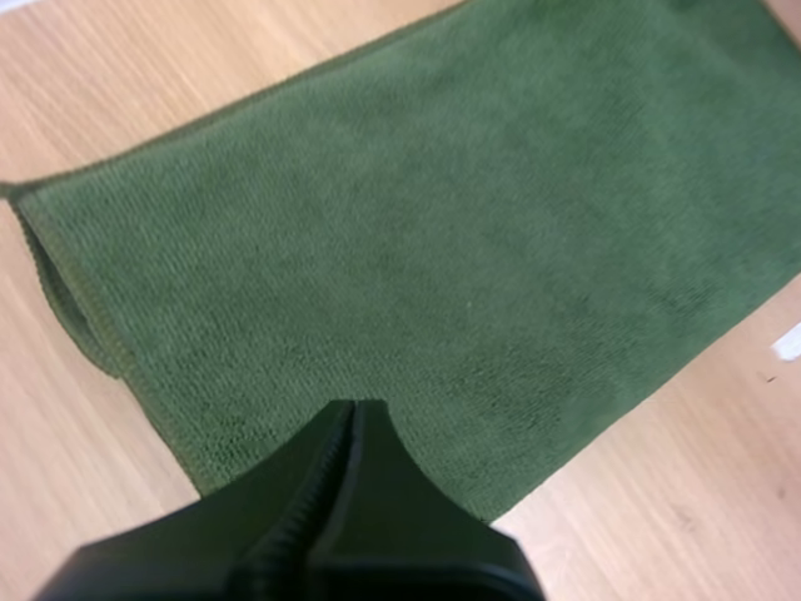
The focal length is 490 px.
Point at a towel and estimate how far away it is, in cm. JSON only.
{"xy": [438, 238], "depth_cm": 19.8}
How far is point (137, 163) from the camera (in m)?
0.177
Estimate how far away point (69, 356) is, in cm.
17.4
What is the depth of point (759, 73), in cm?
24.8
